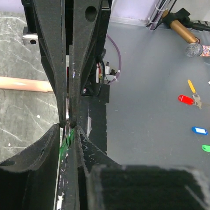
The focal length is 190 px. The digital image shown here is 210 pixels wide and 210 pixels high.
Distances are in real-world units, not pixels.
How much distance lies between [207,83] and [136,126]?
0.324 metres

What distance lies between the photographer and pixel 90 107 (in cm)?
54.9

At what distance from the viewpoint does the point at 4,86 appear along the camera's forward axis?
501 mm

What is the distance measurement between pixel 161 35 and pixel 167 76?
7.69 inches

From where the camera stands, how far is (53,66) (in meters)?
0.128

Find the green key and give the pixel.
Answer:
(66, 140)

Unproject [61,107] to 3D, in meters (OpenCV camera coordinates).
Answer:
(-0.032, 0.002, 0.135)

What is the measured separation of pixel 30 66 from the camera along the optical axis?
1.889 feet

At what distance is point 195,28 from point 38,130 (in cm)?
71.0

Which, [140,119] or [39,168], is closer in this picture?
[39,168]

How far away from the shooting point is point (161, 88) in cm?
64.6

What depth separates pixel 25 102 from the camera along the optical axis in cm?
51.5

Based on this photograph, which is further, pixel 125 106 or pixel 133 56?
pixel 133 56

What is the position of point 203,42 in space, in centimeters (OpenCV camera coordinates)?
(37.8, -24.5, 80.6)

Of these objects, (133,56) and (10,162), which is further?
(133,56)

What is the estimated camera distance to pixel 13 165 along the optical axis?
67 mm

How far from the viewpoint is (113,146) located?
0.513 metres

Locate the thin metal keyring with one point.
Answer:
[67, 115]

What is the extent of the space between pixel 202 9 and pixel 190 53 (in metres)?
0.340
